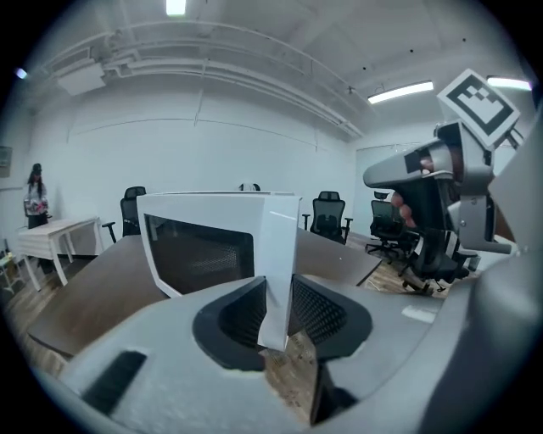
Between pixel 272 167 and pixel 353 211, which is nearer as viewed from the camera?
pixel 272 167

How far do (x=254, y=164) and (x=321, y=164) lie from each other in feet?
5.374

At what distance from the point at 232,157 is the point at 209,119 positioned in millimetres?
727

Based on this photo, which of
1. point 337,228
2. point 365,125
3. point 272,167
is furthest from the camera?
point 365,125

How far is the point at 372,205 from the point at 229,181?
8.696 feet

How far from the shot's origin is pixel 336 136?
9.473 feet

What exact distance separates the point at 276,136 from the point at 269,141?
0.174m

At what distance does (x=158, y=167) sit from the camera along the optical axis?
4.500 feet

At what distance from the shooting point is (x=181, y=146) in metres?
1.471

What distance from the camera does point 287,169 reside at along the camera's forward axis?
2.344 metres

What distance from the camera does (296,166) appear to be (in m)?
2.432

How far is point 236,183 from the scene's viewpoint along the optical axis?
6.415 ft

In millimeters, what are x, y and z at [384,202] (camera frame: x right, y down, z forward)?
(2116, -253, 2018)

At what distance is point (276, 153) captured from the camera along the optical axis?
2.185 meters

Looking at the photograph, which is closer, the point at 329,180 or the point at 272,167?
the point at 272,167

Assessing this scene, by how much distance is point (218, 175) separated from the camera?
1809 mm

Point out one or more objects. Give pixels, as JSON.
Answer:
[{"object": "door", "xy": [213, 247]}]

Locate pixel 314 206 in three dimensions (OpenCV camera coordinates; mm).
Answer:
(636, -143, 2003)
